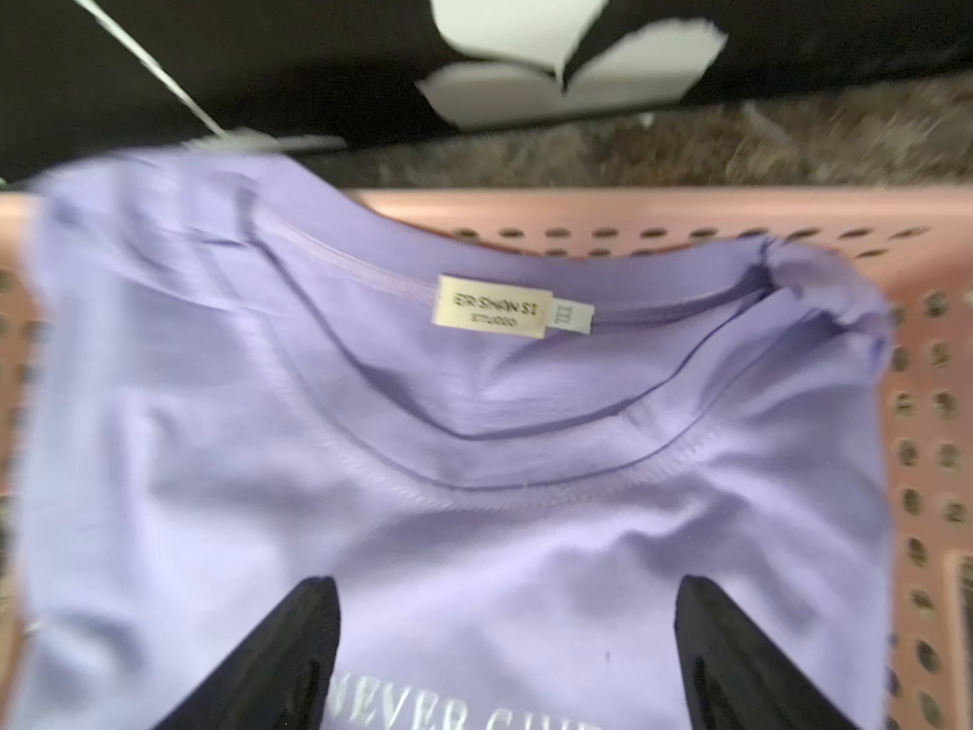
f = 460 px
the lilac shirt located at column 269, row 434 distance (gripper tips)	9 centimetres
